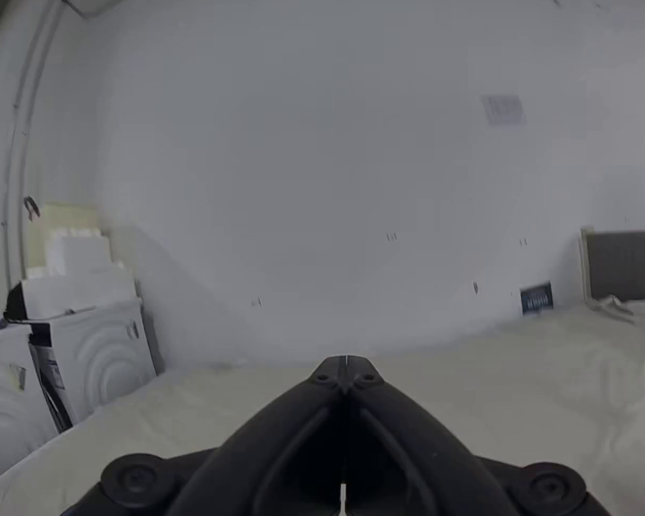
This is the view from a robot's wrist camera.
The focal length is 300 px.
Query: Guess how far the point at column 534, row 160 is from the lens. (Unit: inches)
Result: About 45 inches
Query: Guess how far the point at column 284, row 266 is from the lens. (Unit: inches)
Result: About 52 inches
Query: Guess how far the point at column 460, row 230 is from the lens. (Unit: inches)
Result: About 47 inches
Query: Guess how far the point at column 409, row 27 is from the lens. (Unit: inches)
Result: About 46 inches
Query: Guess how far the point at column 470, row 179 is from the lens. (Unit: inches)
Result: About 47 inches
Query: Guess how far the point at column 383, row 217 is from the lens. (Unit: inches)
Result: About 49 inches
